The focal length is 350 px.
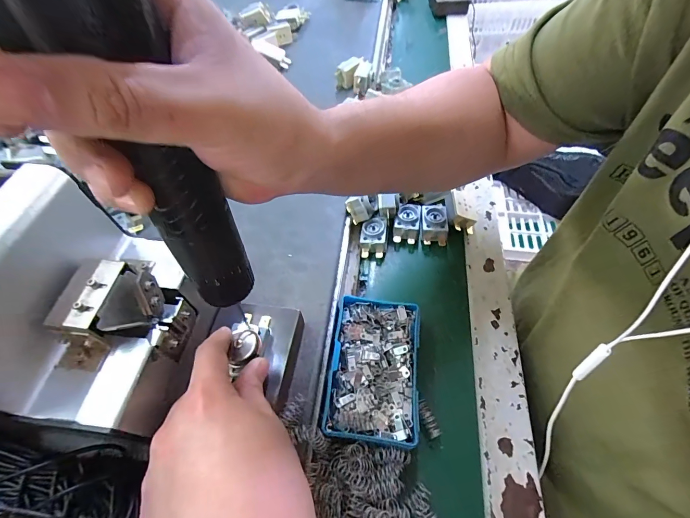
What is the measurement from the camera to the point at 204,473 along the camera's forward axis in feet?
0.492

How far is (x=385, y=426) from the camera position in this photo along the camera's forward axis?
0.260m

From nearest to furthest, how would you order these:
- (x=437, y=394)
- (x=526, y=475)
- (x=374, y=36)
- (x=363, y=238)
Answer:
(x=526, y=475), (x=437, y=394), (x=363, y=238), (x=374, y=36)

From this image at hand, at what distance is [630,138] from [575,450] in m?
0.228

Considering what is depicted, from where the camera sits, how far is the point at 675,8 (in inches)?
7.09

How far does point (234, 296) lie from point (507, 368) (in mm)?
236

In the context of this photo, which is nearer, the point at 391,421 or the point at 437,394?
the point at 391,421

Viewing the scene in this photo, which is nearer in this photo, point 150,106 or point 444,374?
point 150,106

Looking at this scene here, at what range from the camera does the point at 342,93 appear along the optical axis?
19.28 inches

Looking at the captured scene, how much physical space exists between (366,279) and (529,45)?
238mm

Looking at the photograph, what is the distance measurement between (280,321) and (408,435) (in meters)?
0.127

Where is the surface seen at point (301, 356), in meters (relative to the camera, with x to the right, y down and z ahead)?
(-0.035, 0.078, 0.279)

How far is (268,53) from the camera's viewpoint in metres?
0.493

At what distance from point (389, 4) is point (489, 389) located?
2.569ft

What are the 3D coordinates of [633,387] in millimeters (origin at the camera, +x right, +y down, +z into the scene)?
(191, 85, 228)

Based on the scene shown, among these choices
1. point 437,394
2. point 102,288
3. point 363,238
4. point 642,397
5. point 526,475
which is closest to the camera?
point 102,288

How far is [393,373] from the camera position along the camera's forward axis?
0.930ft

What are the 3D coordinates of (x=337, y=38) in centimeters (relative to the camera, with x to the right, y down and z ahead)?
(-1.2, -37.1, 58.5)

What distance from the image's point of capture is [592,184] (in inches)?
10.77

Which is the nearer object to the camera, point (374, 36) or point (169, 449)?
point (169, 449)

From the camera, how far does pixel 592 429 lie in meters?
0.252

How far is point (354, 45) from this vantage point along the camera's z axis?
0.582 m

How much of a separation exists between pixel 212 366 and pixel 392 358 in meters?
0.150
